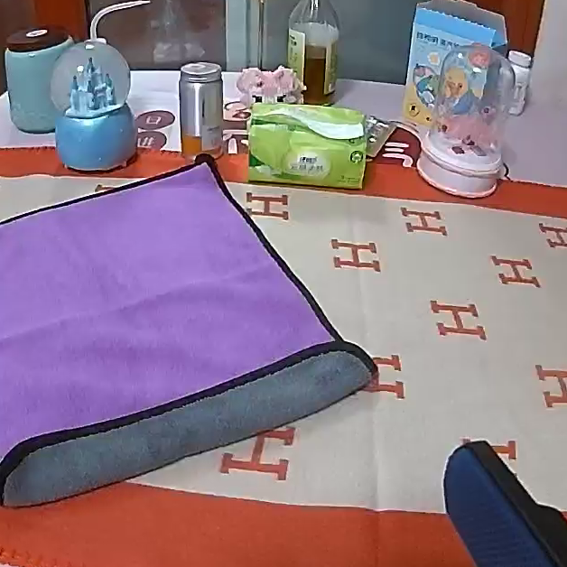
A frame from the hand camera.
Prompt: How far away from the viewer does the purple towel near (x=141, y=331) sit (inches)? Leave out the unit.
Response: 18.1

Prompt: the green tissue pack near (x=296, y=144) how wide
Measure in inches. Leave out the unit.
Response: 5.2

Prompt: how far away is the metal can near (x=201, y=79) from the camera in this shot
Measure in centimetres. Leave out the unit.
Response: 61.3

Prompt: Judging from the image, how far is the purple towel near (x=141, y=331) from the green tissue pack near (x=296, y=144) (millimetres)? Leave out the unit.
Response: 281

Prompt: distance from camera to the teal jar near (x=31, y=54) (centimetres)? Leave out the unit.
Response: 67.1

